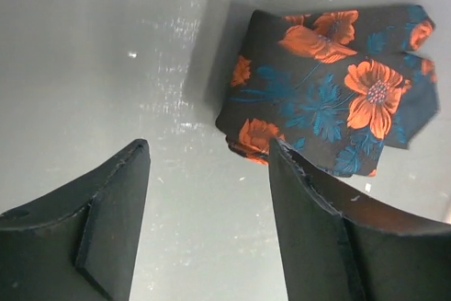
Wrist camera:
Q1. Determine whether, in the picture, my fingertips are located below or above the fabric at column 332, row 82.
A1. below

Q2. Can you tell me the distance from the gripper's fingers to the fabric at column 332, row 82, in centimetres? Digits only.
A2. 7.4

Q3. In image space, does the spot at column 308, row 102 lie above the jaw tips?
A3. yes

